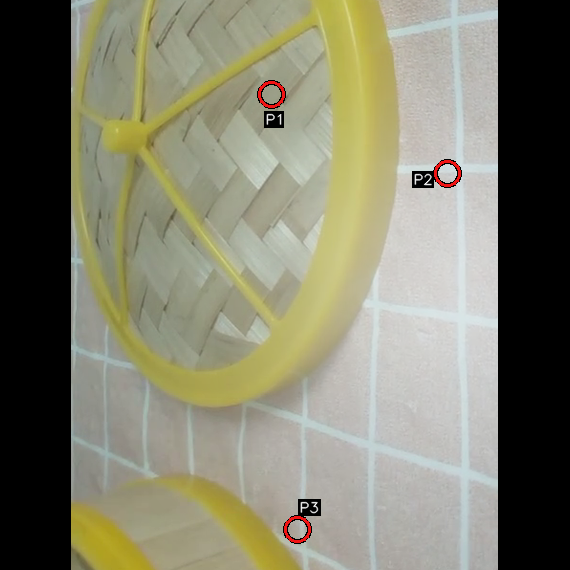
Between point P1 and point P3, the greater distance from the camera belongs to point P3.
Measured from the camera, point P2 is 281 mm away.
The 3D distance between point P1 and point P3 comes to 170 mm.
